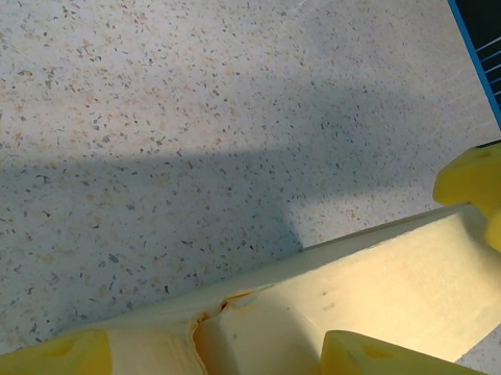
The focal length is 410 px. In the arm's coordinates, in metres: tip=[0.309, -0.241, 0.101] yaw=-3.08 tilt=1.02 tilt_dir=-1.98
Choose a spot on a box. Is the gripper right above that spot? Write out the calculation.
Box: pixel (376, 277)
Spot straight below the gripper: (214, 351)
Error right in the image ~ 0.047 m
Error up in the image ~ 0.021 m
Image right, in the arm's axes = (cos(yaw), sin(yaw)) = (cos(-3.08), sin(-3.08)) = (-0.998, -0.062)
Image up, in the arm's axes = (-sin(yaw), cos(yaw)) = (0.062, -0.998)
Move = error right * image right + error up * image up = 0.047 * (-0.998, -0.062) + 0.021 * (0.062, -0.998) = (-0.046, -0.024) m
Goal = tip + move = (0.309, -0.241) + (-0.046, -0.024) = (0.263, -0.265) m
Length of the move = sqrt((-0.046)**2 + (-0.024)**2) = 0.052 m
Lined up (within 0.02 m)? 0.052 >= 0.02, so no
